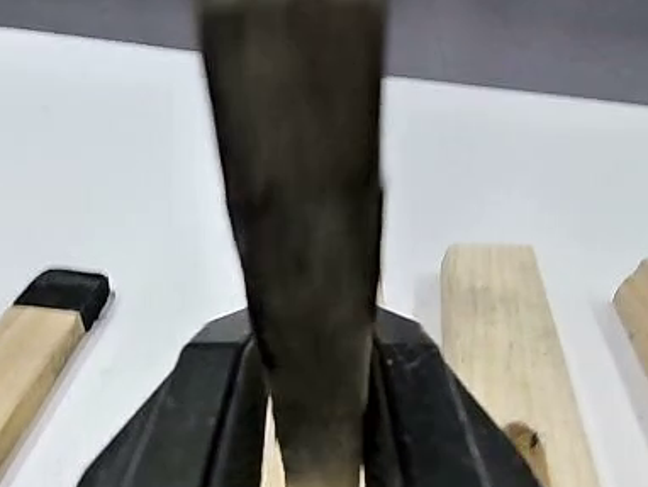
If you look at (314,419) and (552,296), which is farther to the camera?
(552,296)

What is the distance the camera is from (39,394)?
0.505 ft

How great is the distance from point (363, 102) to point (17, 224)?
0.786ft

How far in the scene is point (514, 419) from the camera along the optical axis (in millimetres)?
142

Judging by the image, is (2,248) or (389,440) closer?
(389,440)

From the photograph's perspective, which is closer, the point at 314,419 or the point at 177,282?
the point at 314,419

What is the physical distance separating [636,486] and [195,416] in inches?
6.03

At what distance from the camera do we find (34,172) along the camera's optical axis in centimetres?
27.2

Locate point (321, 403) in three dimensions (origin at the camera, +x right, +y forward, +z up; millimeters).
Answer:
(0, 61, -20)

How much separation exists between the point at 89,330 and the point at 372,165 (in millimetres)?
171

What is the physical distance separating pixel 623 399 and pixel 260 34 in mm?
191

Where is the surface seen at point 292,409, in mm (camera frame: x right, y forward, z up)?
(-4, 62, -21)

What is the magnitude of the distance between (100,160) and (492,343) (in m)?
0.228

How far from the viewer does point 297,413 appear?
0.204 feet

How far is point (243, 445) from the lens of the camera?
64mm

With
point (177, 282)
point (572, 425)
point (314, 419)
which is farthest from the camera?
point (177, 282)

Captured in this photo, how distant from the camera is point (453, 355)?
16.4 centimetres

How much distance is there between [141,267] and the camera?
218 millimetres

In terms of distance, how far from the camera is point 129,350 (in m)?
0.180

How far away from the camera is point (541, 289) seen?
191 mm

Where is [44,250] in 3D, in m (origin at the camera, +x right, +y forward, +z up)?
(-0.120, 0.223, -0.003)

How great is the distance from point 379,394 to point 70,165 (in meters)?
0.264

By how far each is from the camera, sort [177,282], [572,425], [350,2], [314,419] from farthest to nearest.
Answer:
[177,282] > [572,425] > [314,419] > [350,2]
